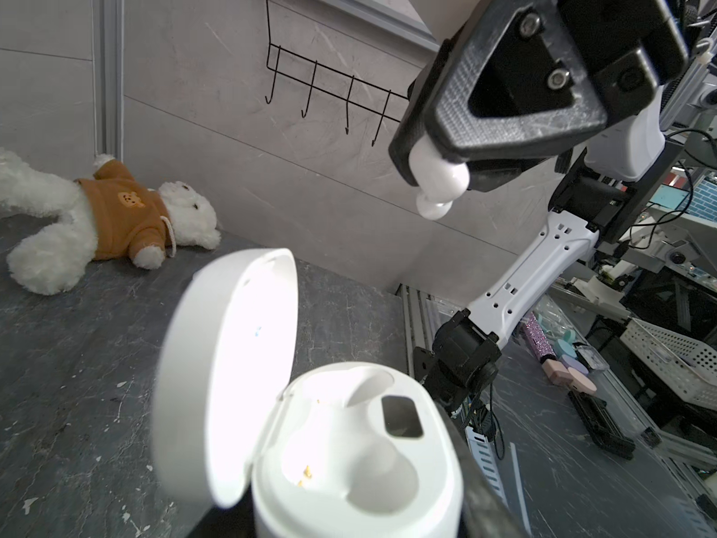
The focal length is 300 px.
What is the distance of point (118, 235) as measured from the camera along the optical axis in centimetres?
46.5

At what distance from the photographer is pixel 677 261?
0.660 meters

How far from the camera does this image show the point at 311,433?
0.071 meters

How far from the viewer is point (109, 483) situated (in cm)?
28.3

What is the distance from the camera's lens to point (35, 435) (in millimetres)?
291

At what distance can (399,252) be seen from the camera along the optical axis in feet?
2.410

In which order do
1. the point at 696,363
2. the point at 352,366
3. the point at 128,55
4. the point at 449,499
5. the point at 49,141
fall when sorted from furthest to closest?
the point at 696,363 > the point at 128,55 > the point at 49,141 > the point at 352,366 > the point at 449,499

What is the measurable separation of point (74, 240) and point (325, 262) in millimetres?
466

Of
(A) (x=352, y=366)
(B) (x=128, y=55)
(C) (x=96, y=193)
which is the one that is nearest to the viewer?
(A) (x=352, y=366)

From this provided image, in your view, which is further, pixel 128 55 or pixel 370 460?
pixel 128 55

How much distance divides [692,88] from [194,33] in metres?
0.916

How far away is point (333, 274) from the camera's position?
0.704 metres

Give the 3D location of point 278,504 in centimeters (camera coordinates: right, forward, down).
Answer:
(-1.4, 5.5, 3.8)

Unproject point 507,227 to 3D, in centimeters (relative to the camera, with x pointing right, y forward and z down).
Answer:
(34.4, 68.6, -9.1)

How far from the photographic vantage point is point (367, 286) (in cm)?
70.9

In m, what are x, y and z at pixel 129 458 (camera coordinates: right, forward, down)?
(-0.223, 0.303, 0.172)

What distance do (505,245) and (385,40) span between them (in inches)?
19.06

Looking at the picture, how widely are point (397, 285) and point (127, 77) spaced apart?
2.396 ft

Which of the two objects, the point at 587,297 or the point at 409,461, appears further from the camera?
the point at 587,297

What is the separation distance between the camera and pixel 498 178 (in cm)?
13.5

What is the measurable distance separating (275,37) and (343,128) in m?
0.197

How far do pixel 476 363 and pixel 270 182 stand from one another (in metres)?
0.548

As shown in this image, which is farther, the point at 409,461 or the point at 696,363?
the point at 696,363
